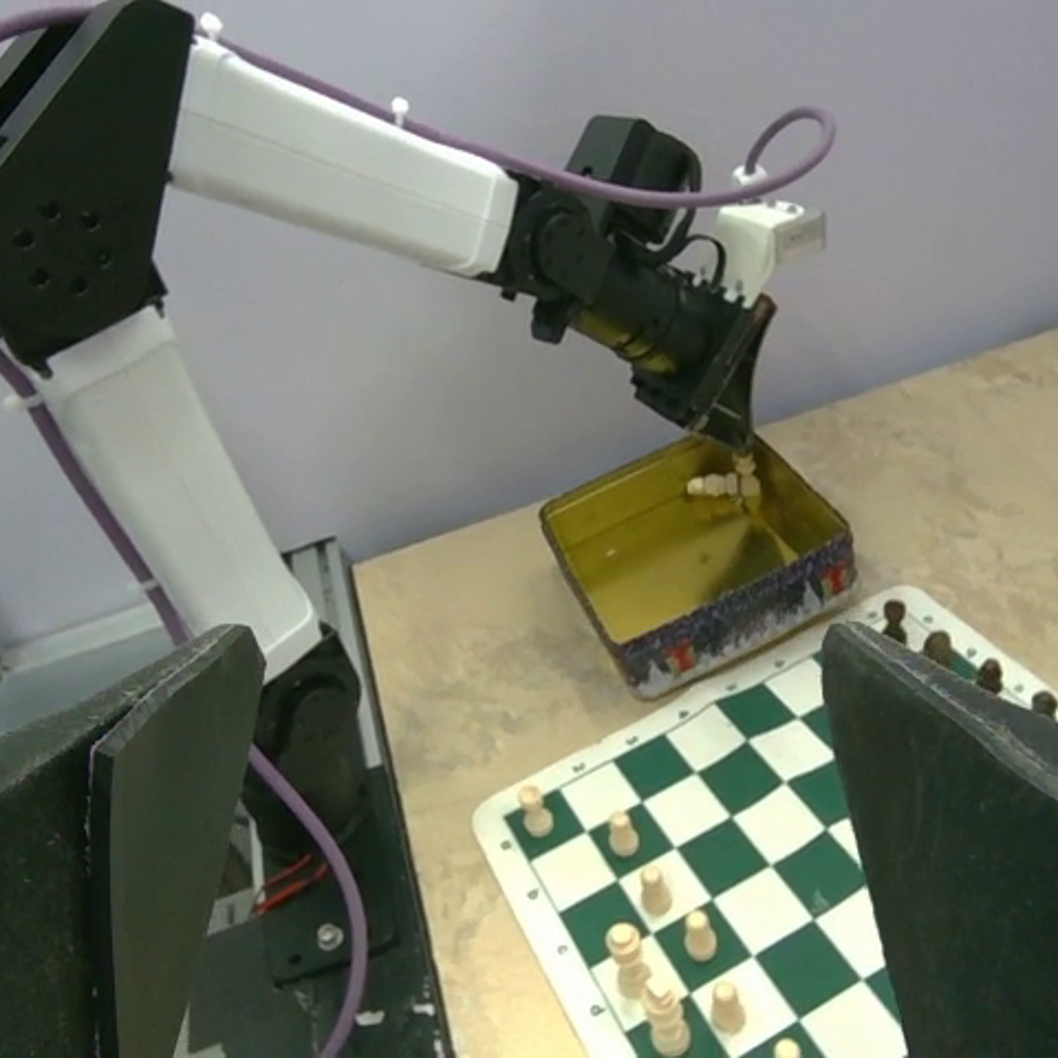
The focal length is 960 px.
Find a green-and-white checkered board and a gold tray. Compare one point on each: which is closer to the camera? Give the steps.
Green-and-white checkered board: pixel (715, 772), depth ~ 56.5 cm
Gold tray: pixel (644, 563), depth ~ 72.1 cm
Compare the depths: 56.5 < 72.1
Answer: green-and-white checkered board
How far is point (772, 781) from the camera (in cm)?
55.3
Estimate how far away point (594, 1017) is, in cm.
46.8
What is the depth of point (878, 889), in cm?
12.5
